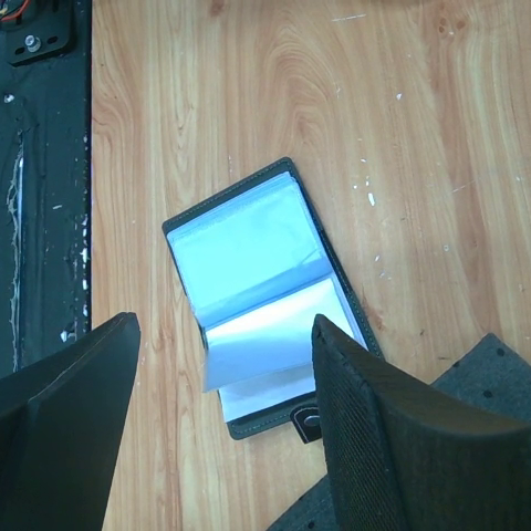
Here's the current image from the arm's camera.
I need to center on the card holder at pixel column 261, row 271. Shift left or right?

Right, as far as I can tell.

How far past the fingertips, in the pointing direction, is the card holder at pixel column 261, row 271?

11.3 cm from the fingertips.

